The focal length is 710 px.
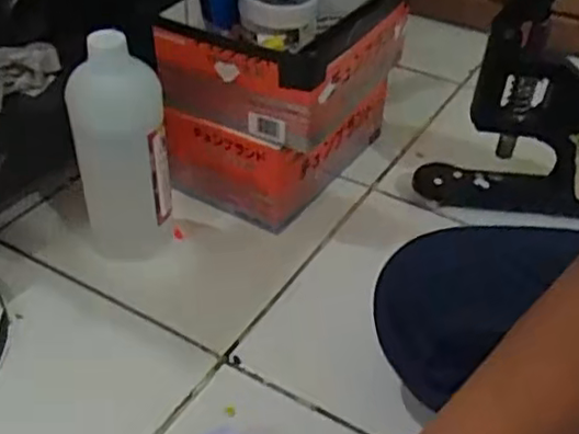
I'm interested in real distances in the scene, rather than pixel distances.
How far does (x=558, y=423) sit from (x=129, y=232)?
488mm

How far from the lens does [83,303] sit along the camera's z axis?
0.685 meters

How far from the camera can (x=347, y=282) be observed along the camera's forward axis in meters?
0.719

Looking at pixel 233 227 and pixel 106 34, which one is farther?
pixel 233 227

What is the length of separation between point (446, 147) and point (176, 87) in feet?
1.163

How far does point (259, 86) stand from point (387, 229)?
0.227 m

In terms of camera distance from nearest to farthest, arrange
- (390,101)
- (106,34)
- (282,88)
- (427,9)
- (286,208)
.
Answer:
(106,34) < (282,88) < (286,208) < (390,101) < (427,9)

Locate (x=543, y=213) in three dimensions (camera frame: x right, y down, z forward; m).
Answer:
(0.283, -0.005, 0.795)

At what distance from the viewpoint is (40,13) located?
0.709 m

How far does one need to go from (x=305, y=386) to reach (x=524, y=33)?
39.1 cm

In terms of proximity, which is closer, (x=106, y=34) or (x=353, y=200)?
(x=106, y=34)

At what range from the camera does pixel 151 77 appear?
65.1 cm

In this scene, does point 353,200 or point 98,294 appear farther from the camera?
point 353,200

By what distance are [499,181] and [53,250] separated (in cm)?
48.9

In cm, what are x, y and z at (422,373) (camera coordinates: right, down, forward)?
(9.6, 11.2, 51.8)

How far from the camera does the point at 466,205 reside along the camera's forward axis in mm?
802

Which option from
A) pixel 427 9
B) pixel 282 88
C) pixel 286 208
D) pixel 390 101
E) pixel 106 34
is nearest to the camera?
pixel 106 34

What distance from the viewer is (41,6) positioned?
71.0cm

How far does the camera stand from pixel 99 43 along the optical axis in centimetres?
59.8

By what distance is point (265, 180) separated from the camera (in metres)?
0.736

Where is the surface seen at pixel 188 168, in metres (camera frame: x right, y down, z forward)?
(-0.110, -0.054, 0.772)

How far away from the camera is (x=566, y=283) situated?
40.1 cm

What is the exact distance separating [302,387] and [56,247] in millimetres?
308
